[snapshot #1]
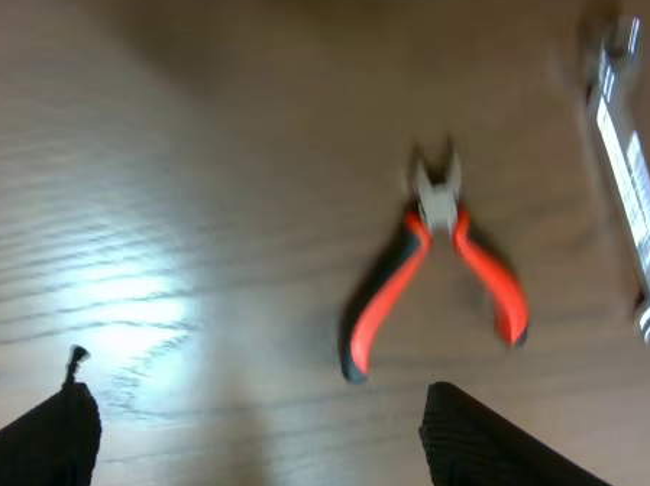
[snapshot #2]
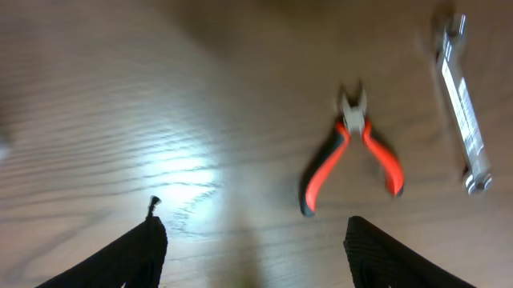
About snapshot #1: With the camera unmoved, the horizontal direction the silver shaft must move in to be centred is left.
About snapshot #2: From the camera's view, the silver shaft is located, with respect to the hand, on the right.
